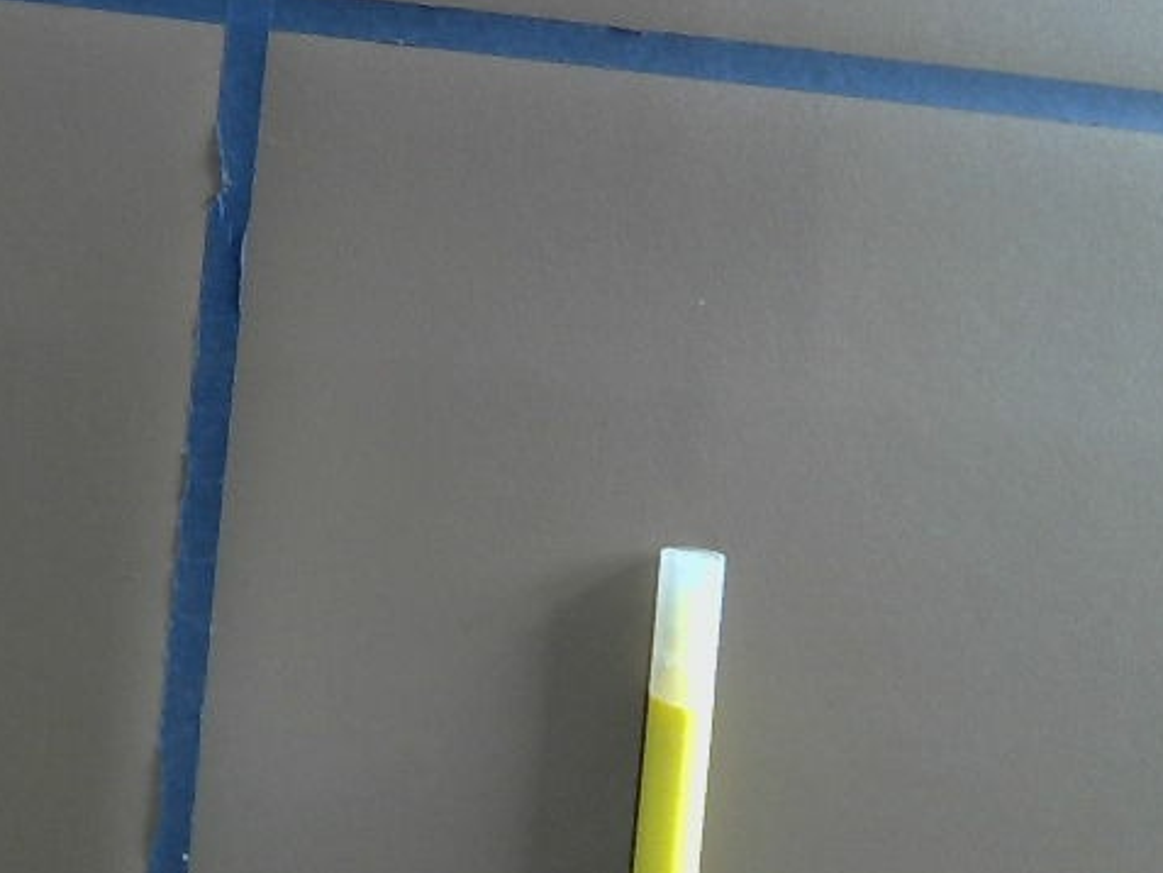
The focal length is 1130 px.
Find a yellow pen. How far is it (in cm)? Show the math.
Position in the image: (683, 681)
Endpoints: (645, 747), (708, 753)
Apparent span = sqrt((708 - 645)^2 + (753 - 747)^2) = 63 px
True span: about 1.5 cm
Depth = focal length * true span / apparent span = 1130 * 1.5 / 63 = 26.9 cm
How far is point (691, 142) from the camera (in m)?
0.27
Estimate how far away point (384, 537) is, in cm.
27.4
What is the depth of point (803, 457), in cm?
27.9
